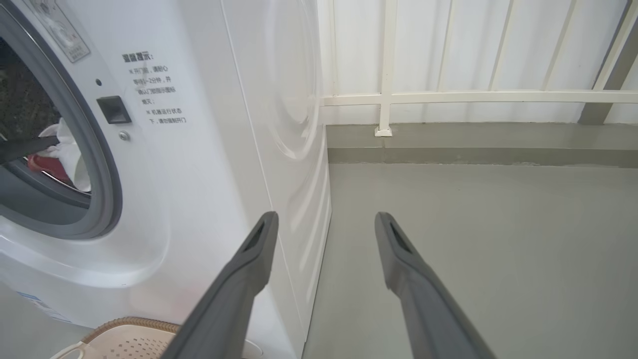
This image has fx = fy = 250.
Operator: Distance of the spot at pixel (468, 196) from the lens, in mm? Digits only.
Robot: 748
Operator: Depth-wise, the spot at pixel (359, 310) or the spot at pixel (389, 145): which comes first?
Robot: spot at pixel (359, 310)
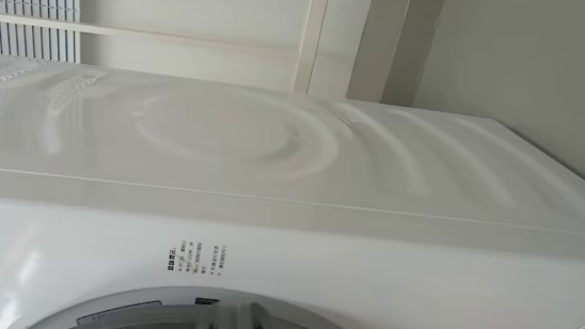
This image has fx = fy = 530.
Operator: Distance of the spot at pixel (384, 109) from the lens, in mm? Digits only.
Robot: 751
Operator: Depth-wise, the spot at pixel (214, 13) or the spot at pixel (558, 53): which comes first?
Robot: spot at pixel (558, 53)
